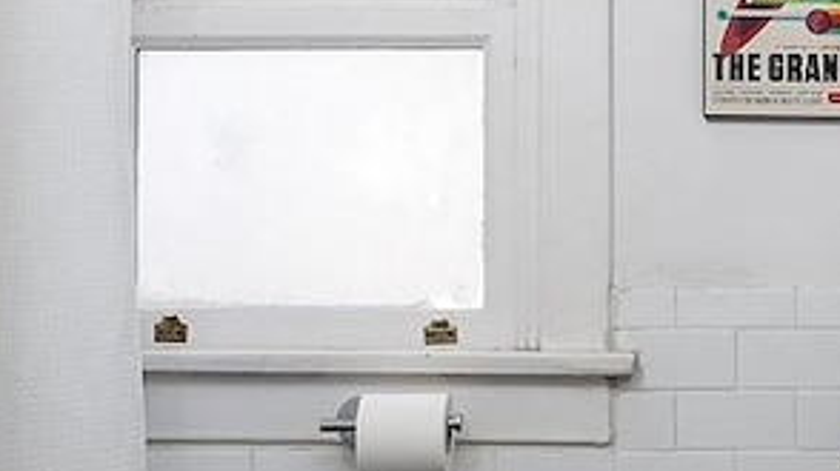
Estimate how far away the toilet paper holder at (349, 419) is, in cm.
183.0
